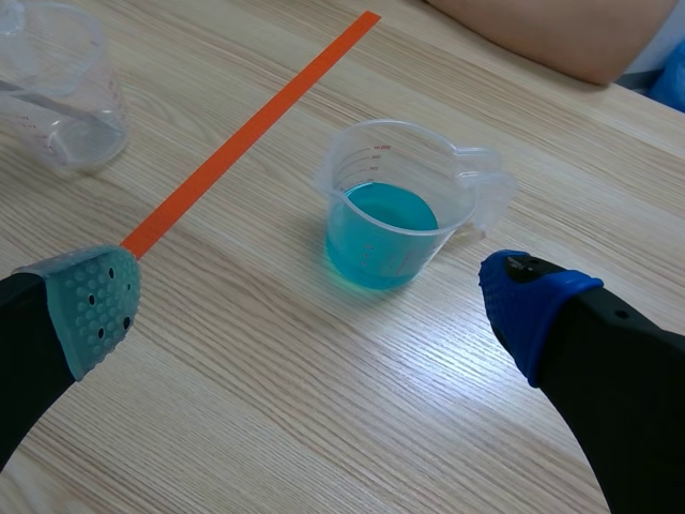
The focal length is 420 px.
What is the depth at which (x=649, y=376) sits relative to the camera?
0.07 meters

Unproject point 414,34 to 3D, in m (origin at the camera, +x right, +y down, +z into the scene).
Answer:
(0.074, -0.249, 0.471)

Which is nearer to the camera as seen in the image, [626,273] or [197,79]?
[626,273]

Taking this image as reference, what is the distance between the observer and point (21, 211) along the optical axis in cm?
31.0

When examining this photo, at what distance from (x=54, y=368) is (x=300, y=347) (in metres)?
0.21

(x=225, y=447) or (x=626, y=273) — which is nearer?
(x=225, y=447)

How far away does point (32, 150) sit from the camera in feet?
1.02

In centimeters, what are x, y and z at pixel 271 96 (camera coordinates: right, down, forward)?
(-7.4, -15.0, 39.7)

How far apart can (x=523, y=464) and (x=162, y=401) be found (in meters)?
0.24

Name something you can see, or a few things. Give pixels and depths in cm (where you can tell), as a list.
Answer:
- clear cup (55,91)
- blue-liquid cup (379,230): 24.1 cm

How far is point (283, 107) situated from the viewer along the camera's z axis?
392 mm

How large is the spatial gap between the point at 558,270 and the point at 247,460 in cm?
22.8

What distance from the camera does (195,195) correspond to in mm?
335

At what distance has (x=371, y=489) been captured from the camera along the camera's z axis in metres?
0.25

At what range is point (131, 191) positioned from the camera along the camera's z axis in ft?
1.08

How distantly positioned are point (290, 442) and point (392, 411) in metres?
0.07

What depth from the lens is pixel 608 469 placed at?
0.07 metres
